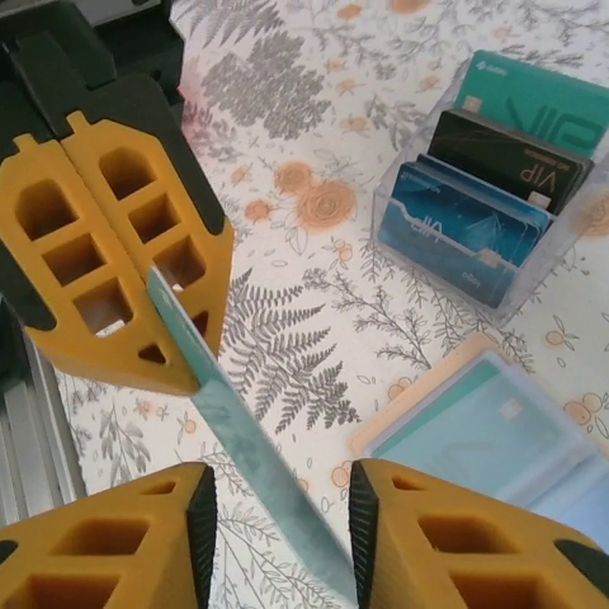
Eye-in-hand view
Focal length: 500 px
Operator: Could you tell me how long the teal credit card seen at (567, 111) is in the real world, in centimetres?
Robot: 8.6
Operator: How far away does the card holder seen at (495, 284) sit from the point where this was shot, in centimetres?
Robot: 27.8
